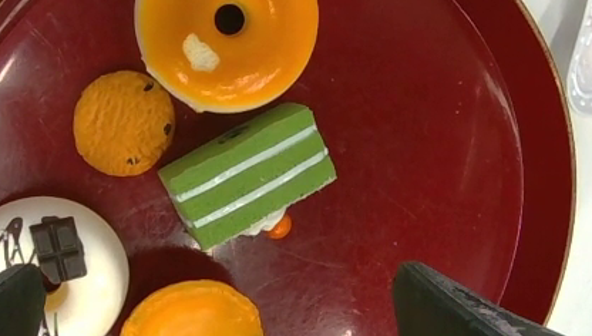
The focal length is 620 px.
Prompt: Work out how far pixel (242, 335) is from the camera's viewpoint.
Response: Measured from the camera, pixel (242, 335) is 25.8 cm away.

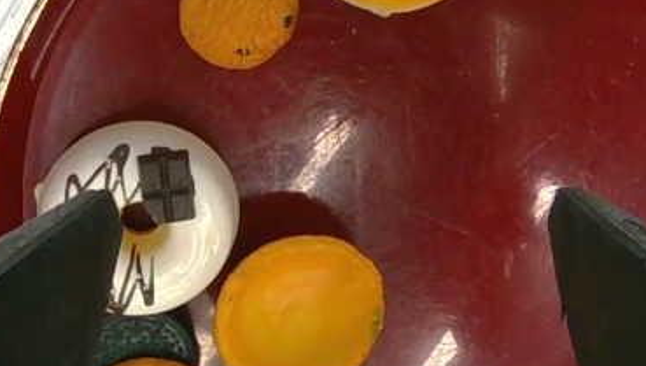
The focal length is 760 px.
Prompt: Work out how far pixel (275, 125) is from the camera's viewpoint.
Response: Measured from the camera, pixel (275, 125) is 28.4 cm away.

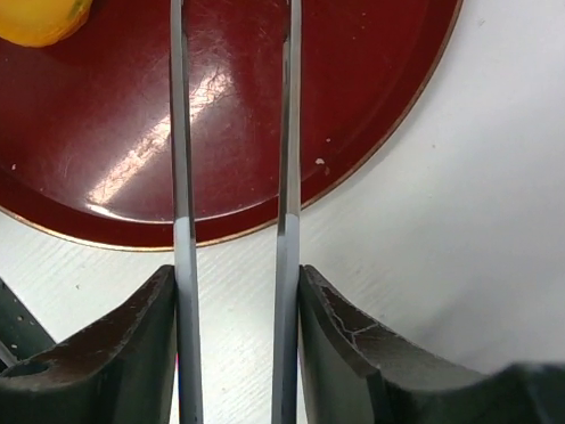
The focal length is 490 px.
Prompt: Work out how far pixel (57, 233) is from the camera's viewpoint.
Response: Measured from the camera, pixel (57, 233) is 23.9 cm away.

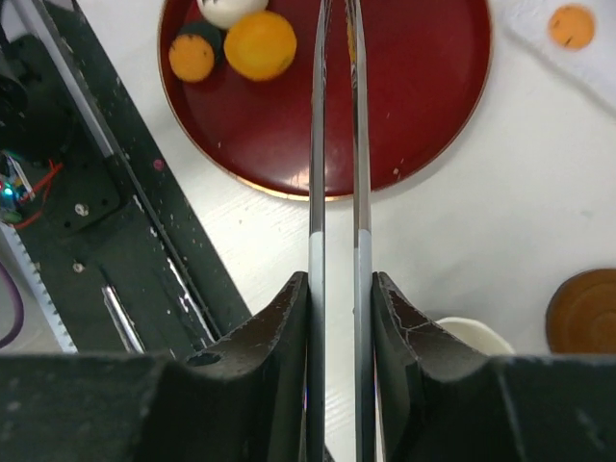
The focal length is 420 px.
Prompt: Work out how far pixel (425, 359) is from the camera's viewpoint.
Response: Measured from the camera, pixel (425, 359) is 7.1 cm away.

